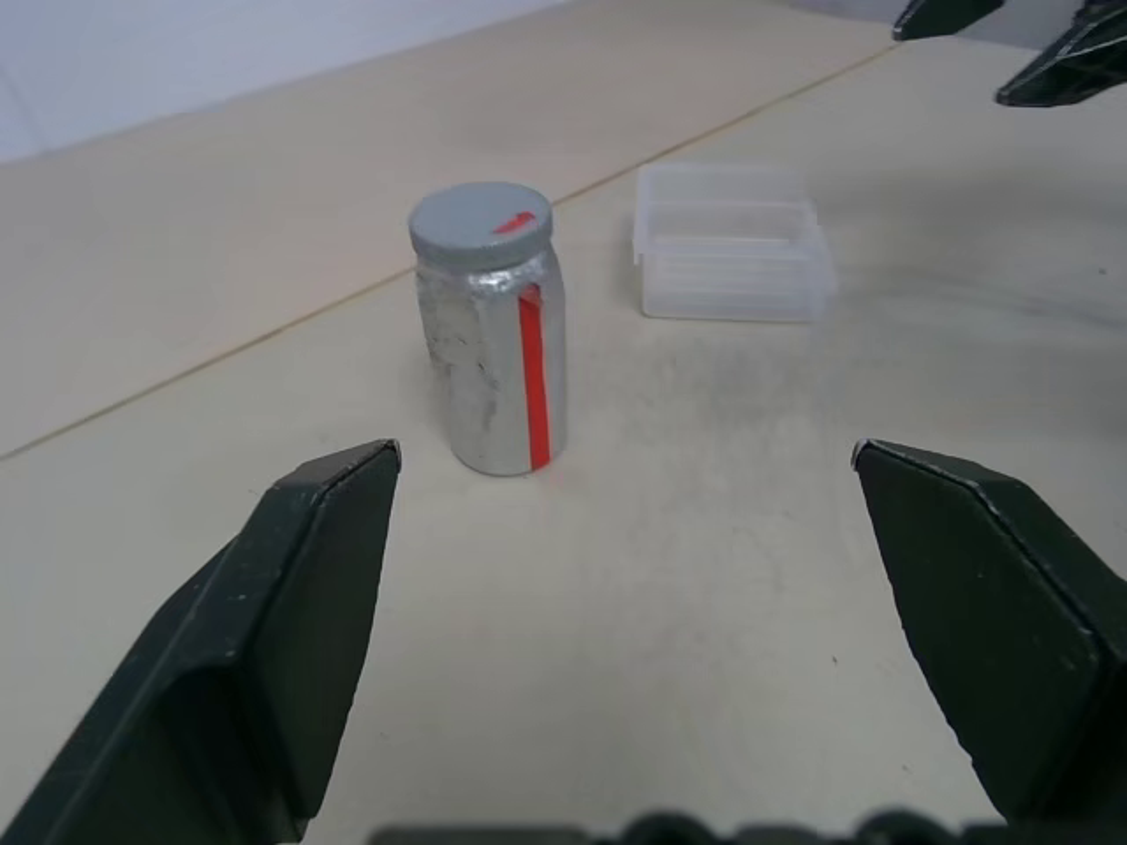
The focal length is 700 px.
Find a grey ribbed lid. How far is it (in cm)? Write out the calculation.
Location: (479, 224)
Edges: (409, 227), (552, 227)
Apparent size = 552 - 409 = 143 px
Physical size ≈ 4.5 cm
Distance from the camera = focal length × physical size / apparent size = 700 × 4.5 / 143 = 22.0 cm
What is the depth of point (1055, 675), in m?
0.063
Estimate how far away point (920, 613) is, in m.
0.086
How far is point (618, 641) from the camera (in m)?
0.217
